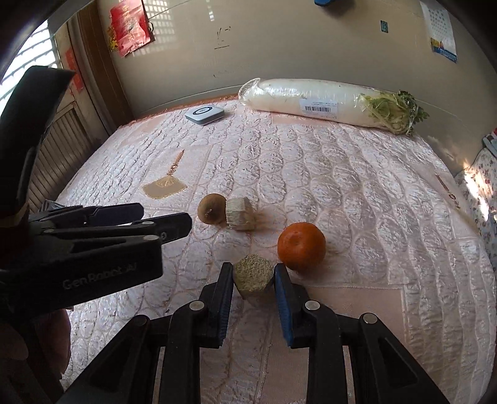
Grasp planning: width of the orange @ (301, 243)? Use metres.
Approx. 0.033 m.
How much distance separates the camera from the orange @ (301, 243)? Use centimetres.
Approx. 11.9 cm.
